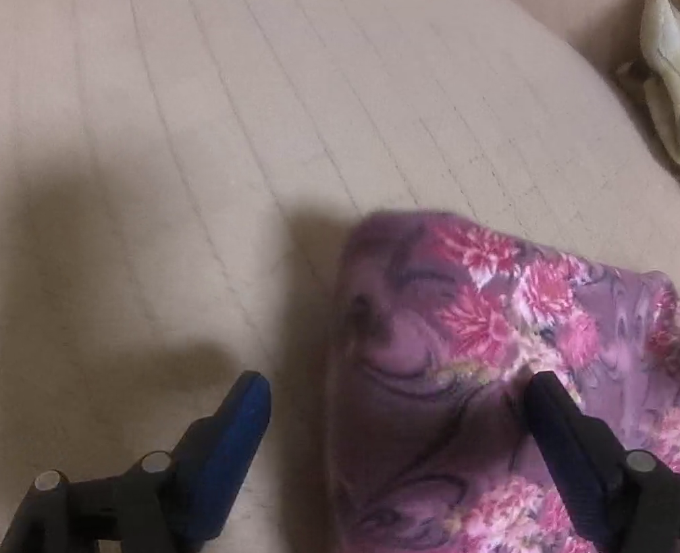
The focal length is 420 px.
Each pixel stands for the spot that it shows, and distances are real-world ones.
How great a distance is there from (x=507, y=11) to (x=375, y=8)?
197 millimetres

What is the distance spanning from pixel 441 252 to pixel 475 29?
270mm

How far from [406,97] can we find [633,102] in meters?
0.347

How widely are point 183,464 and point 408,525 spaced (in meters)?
0.059

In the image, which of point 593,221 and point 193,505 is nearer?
point 193,505

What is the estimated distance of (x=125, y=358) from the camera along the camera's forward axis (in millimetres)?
118

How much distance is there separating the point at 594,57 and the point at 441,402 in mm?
473

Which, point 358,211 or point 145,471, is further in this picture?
point 358,211

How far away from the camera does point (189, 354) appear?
12.7cm

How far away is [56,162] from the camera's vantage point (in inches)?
4.92

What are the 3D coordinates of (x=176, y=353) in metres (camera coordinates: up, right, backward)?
(-0.025, -0.053, -0.125)

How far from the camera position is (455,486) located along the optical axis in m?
0.097

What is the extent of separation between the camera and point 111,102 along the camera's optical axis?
0.141 meters

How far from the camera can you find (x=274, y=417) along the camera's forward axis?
13.1 cm

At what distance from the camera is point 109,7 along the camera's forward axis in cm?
15.3

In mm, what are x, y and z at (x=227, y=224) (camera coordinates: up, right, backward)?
(18, -41, -145)

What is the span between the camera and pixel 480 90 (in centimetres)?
24.8

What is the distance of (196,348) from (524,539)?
11.8 cm

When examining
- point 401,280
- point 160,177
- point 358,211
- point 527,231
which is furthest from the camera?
point 527,231

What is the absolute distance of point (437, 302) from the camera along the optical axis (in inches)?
4.27

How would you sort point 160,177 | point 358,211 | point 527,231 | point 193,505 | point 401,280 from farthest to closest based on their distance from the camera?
point 527,231 → point 358,211 → point 160,177 → point 401,280 → point 193,505

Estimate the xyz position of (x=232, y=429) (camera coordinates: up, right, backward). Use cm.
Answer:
(-3.4, -2.5, -8.7)

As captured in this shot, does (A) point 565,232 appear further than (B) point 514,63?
No
